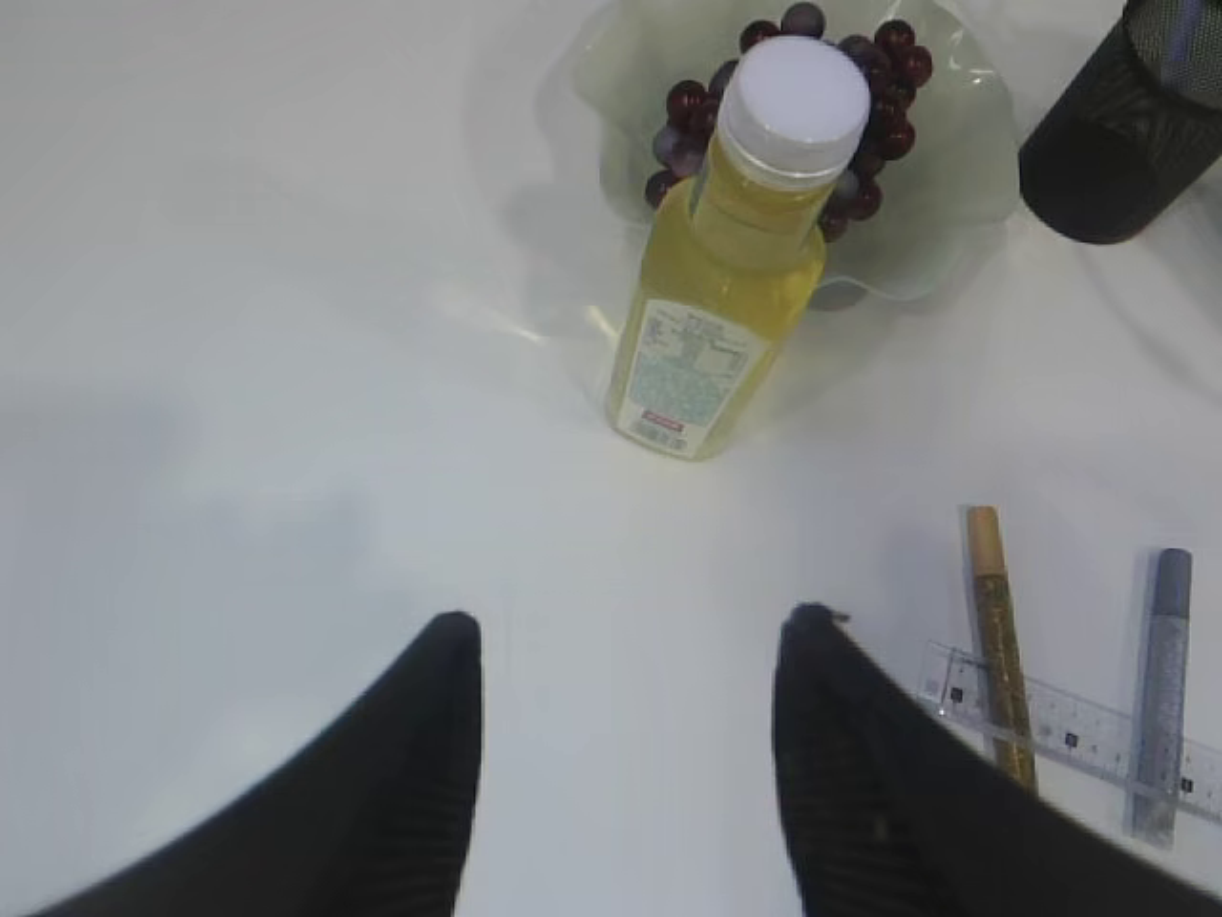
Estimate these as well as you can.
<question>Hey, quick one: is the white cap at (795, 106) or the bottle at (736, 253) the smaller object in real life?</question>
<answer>The white cap.</answer>
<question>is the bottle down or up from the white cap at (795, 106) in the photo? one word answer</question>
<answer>Down.</answer>
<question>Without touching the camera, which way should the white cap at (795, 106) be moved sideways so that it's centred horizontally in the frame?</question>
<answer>Left.</answer>
